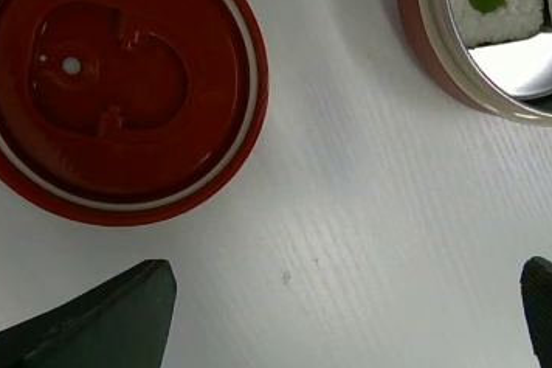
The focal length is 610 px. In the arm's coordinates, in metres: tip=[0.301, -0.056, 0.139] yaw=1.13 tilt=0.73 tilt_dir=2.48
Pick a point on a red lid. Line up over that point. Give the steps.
Red lid: at (107, 67)
Going straight down, the gripper lands at: (291, 196)
Gap right in the picture ≈ -0.073 m
Gap up in the picture ≈ 0.056 m
Picture right, in the arm's axes = (cos(yaw), sin(yaw)) = (cos(1.13), sin(1.13)) = (0.427, 0.904)
Picture up, in the arm's axes = (-sin(yaw), cos(yaw)) = (-0.904, 0.427)
Move = gap right * picture right + gap up * picture up = -0.073 * (0.427, 0.904) + 0.056 * (-0.904, 0.427) = (-0.082, -0.042) m
New position = tip + move = (0.301, -0.056) + (-0.082, -0.042) = (0.219, -0.098) m
Length of the move = sqrt((-0.082)^2 + (-0.042)^2) = 0.092 m
Already lined up (within 0.02 m)? 0.092 >= 0.02, so no
